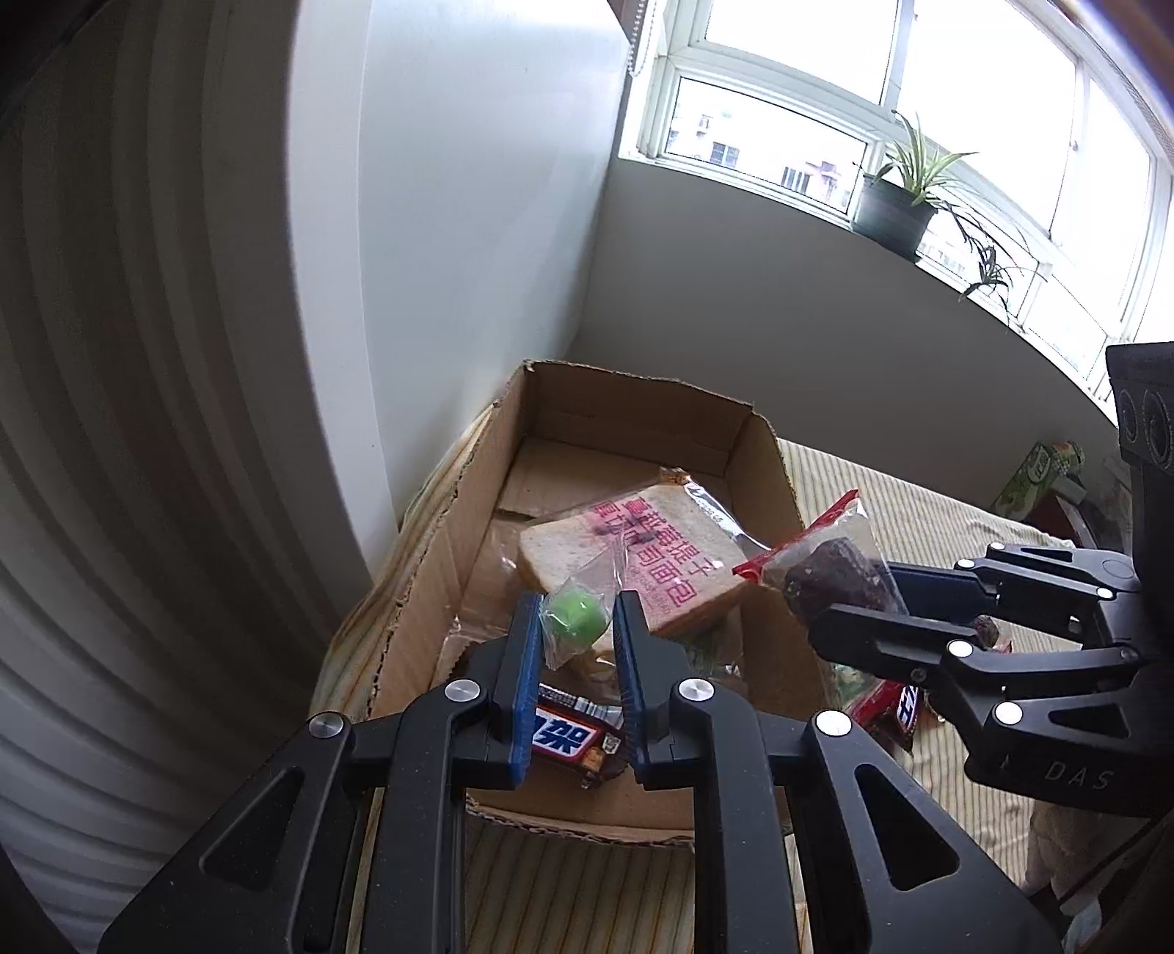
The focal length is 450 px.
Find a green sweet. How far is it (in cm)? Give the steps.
Location: (577, 617)
Edges: (568, 640), (586, 590)
Apparent span = √((586 - 568)² + (640 - 590)²) = 53 px
True span ≈ 1.4 cm
Depth = focal length · true span / apparent span = 450 · 1.4 / 53 = 11.9 cm
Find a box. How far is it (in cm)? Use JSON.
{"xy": [569, 435], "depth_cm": 31.6}
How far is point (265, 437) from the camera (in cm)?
14.1
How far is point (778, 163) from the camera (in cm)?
99.0
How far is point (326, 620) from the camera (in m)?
0.25
